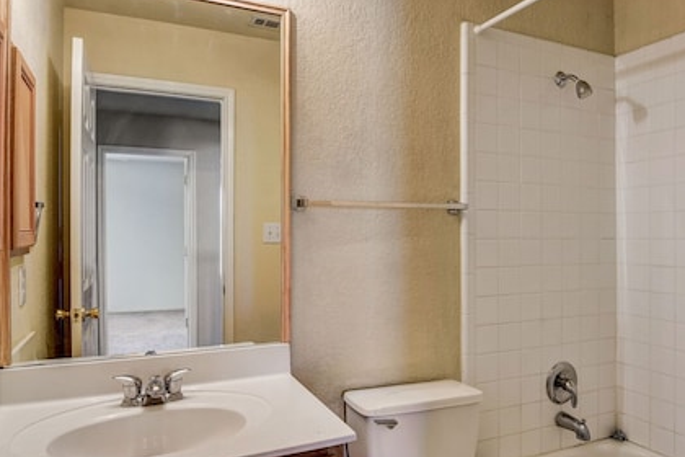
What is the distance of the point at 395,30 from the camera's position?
1.88 m

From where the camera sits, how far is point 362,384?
1.82 metres

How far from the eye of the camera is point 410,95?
1897mm

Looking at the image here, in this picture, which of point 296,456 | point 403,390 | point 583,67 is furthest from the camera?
point 583,67

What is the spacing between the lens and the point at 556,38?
2.17 meters

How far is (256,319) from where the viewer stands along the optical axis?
168cm

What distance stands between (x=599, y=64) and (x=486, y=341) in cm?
130

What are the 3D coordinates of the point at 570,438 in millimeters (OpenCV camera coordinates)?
(938, 864, 2149)

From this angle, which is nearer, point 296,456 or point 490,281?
point 296,456

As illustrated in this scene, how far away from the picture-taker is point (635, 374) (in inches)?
85.8

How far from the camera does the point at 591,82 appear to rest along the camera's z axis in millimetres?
2243

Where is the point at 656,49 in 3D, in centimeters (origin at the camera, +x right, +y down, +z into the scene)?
(128, -73, 212)

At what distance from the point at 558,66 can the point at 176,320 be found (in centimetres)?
174

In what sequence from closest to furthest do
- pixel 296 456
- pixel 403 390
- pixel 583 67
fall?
pixel 296 456 → pixel 403 390 → pixel 583 67

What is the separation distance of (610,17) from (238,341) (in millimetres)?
2060

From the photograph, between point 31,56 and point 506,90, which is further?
point 506,90

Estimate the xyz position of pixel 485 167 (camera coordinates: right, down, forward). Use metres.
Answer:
(0.54, -0.23, 2.01)

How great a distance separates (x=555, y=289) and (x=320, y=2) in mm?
1397

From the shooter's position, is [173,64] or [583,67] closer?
[173,64]

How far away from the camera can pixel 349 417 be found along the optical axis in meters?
1.73

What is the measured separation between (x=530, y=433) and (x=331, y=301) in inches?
39.5

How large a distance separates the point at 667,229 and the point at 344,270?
4.35ft

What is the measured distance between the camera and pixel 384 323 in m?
1.86
